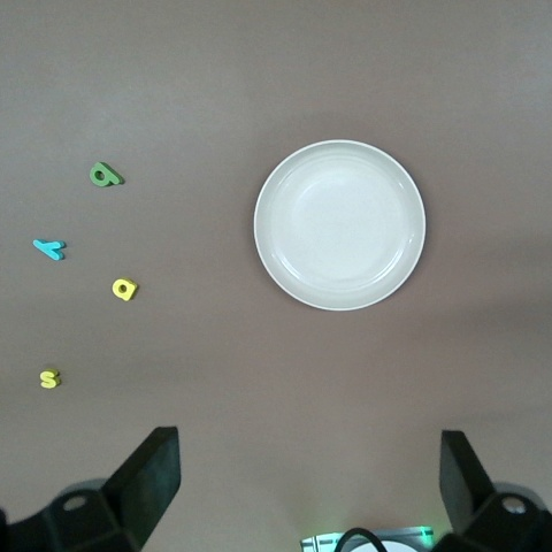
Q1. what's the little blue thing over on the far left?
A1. it's a small blue letter y.

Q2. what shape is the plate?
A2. it's round.

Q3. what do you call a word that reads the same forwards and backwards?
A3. it's called a palindrome.

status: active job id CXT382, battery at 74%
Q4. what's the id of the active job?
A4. the active job id is CXT382.

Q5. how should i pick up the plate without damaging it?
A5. grip it gently by the rim and keep it level so it doesn't slip or chip.

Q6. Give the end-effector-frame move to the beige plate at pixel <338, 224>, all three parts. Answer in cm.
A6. 0.9 cm to the right, 8.0 cm up and 38.0 cm forward, relative to the hand.

